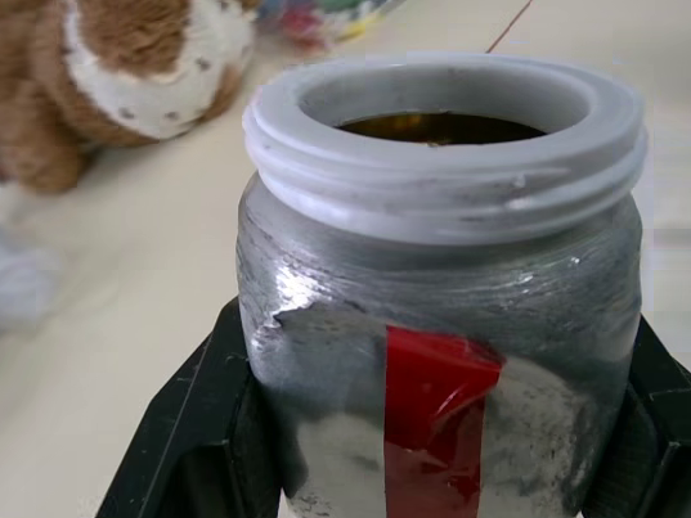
### Tell me how far into the scene pixel (273, 90) sits, measured from the camera. Answer in a sentence.
The range from the camera to pixel (273, 90) is 6.3cm.

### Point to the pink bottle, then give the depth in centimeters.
I don't see any pink bottle in this image.

### Where in the image do you see the jar, and how far from the camera (in centimeters)?
(443, 327), 5.3cm

